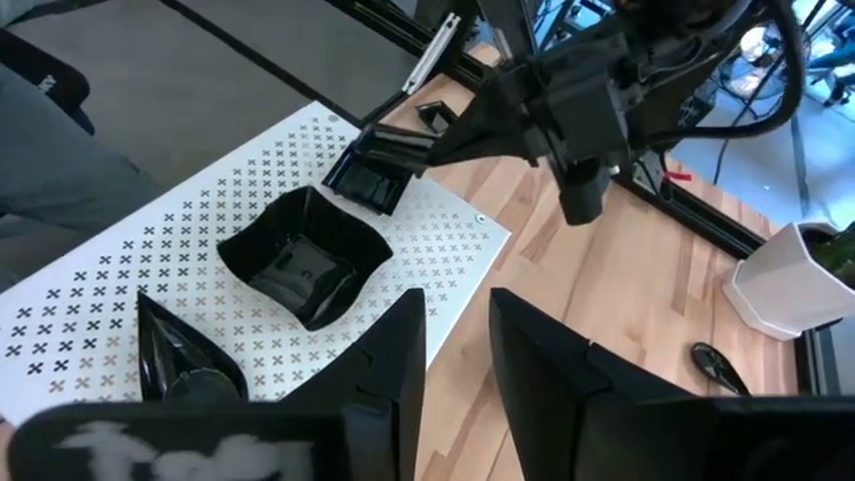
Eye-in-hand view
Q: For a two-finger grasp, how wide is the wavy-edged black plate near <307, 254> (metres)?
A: Something like 0.08 m.
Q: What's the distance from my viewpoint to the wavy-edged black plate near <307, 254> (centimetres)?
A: 32 cm from the camera.
